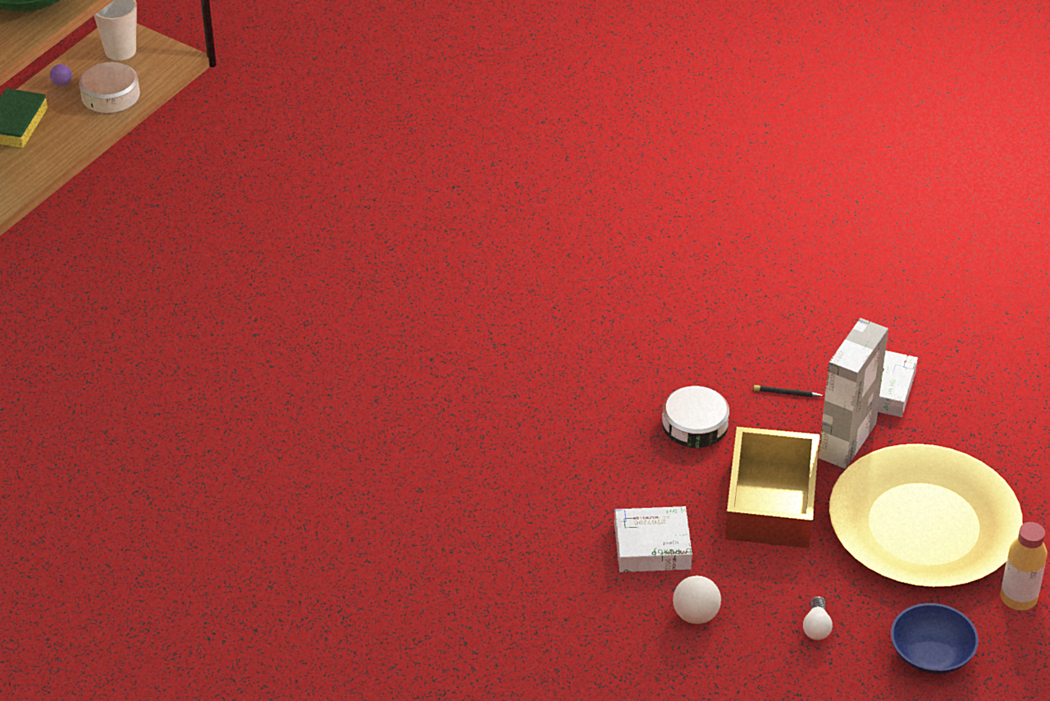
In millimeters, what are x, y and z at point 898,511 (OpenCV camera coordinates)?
(463, 200, 3148)

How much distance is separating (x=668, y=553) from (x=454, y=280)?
588mm

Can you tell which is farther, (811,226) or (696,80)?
(696,80)

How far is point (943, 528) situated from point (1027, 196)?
0.661m

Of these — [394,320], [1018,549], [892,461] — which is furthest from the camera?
[394,320]

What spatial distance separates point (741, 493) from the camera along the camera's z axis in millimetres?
3172

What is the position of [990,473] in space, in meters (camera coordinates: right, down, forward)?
(0.581, 0.153, 3.171)

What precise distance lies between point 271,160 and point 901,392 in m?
0.988

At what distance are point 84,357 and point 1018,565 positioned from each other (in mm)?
1243

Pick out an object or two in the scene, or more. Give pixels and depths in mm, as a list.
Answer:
- box (852, 392): 3113 mm
- pen (786, 391): 3298 mm

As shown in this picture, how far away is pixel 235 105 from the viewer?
3741 mm

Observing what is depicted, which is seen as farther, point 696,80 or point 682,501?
point 696,80

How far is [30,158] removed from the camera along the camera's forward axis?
3.626 meters

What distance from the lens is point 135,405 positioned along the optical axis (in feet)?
10.802

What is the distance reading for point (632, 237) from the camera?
352.6 cm

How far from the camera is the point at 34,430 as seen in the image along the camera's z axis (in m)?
3.260

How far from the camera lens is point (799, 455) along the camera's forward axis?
319.8cm

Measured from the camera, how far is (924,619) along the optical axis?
3.010 meters
